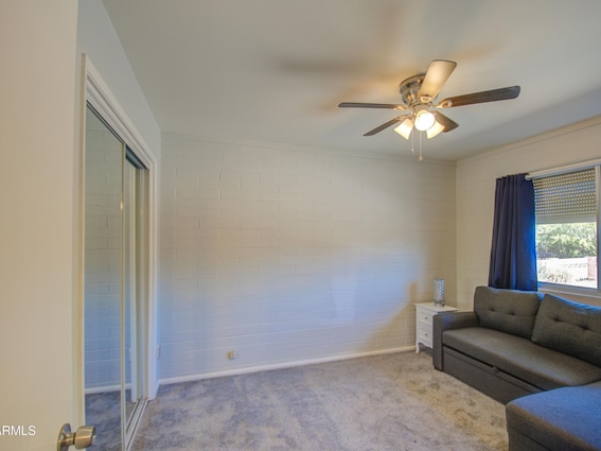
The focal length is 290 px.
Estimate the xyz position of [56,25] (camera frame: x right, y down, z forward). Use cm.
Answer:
(-53, -44, 62)

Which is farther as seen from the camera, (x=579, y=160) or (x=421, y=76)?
(x=579, y=160)

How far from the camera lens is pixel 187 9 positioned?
138 cm

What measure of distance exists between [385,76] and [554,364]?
8.28ft

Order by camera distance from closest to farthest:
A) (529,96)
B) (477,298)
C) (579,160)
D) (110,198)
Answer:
1. (110,198)
2. (529,96)
3. (579,160)
4. (477,298)

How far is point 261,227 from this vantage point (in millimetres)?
3255

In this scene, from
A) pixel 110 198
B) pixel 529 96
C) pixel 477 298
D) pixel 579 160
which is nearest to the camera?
pixel 110 198

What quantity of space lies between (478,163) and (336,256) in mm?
2259

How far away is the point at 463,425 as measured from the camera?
2.21 meters

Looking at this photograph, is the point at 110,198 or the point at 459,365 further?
the point at 459,365

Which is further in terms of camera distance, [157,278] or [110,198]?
[157,278]

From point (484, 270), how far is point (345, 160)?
89.2 inches

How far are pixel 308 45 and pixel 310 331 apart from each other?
2.90m

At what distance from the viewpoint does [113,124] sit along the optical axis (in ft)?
5.20

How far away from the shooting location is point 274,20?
1.46 m

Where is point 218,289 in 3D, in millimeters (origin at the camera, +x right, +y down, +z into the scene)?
(-880, 686, 3081)

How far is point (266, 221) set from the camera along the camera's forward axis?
3.28 m

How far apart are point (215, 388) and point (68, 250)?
103 inches

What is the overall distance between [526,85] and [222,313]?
331 cm

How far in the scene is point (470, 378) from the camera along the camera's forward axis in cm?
276

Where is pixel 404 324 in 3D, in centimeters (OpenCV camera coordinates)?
(138, 130, 378)

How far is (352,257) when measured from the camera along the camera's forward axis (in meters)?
3.61

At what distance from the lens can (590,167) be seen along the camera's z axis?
8.82ft
